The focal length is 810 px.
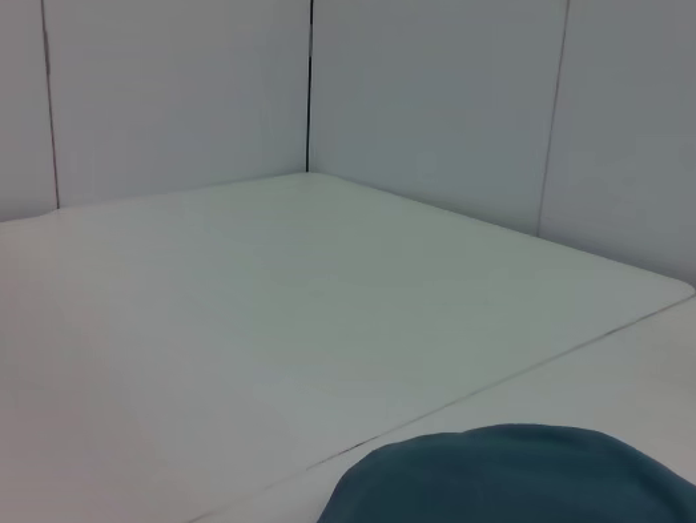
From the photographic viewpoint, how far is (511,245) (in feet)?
2.988

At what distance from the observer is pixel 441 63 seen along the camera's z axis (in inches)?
40.03

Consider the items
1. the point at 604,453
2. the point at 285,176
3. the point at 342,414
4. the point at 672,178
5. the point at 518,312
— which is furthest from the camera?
the point at 285,176

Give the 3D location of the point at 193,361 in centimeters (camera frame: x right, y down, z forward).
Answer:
(-11.4, 7.4, 59.8)

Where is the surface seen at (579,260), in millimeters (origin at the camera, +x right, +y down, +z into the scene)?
(247, -1, 876)

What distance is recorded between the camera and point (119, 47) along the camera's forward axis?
0.958 metres

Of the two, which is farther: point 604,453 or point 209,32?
point 209,32

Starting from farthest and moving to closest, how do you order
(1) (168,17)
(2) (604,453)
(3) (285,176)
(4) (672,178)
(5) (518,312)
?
(3) (285,176) > (1) (168,17) > (4) (672,178) > (5) (518,312) > (2) (604,453)

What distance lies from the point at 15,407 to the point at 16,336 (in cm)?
11.9

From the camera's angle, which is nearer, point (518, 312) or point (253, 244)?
point (518, 312)

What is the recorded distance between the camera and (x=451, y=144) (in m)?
1.030

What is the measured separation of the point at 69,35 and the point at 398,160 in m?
0.439

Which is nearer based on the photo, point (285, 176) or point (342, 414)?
point (342, 414)

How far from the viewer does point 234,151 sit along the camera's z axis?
111.7cm

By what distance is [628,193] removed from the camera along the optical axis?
0.876m

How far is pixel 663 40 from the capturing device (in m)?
0.818

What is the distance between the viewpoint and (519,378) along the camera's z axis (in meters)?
0.599

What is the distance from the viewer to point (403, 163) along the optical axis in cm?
109.2

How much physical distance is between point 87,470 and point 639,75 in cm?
66.4

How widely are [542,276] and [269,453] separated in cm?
42.3

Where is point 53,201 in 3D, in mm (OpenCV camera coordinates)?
(-344, -70, 947)

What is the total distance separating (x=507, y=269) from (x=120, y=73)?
0.511m

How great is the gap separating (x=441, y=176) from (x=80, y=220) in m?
0.450
